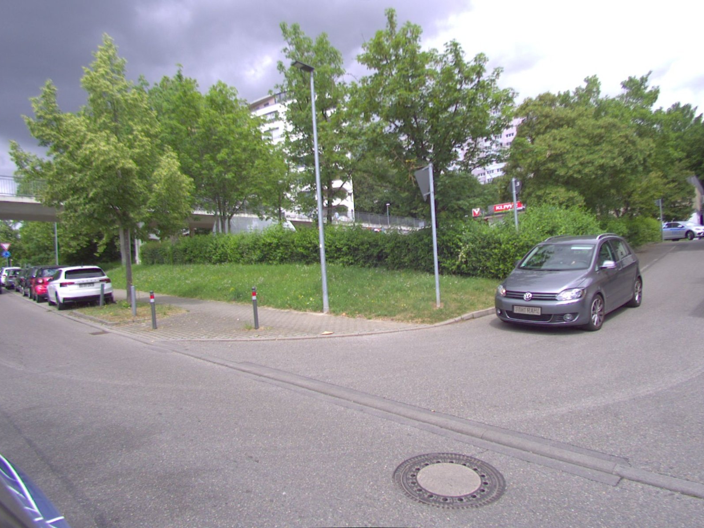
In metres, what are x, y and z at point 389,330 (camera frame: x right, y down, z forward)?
(0.74, 1.26, 8.51)

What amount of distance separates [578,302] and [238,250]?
16786 millimetres

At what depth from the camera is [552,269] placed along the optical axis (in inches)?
317

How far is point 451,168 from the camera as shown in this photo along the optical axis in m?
12.9

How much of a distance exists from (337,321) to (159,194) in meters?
6.76

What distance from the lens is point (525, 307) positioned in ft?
25.0

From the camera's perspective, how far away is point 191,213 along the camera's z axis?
15.4m

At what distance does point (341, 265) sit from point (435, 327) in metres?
7.53

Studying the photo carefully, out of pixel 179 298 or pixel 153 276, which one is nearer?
pixel 179 298

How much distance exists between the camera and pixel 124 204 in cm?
1347

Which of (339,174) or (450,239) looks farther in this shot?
(339,174)

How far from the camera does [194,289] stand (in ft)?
57.2

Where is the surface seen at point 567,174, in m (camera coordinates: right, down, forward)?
(7.73, -3.12, 15.45)

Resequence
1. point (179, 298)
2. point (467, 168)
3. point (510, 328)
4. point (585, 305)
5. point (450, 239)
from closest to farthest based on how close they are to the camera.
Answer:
point (585, 305) → point (510, 328) → point (450, 239) → point (467, 168) → point (179, 298)

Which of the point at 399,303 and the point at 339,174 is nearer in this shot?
the point at 399,303

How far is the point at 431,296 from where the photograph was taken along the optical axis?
10.4 metres

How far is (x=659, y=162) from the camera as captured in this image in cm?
1906

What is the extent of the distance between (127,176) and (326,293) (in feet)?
28.2

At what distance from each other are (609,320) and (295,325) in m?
6.13

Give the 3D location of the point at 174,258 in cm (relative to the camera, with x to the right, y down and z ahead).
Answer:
(-1015, -33, 2544)

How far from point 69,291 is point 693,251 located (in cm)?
2560

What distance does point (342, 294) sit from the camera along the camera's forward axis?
39.3 feet

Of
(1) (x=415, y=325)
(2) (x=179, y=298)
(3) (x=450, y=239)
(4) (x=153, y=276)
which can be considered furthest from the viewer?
(4) (x=153, y=276)
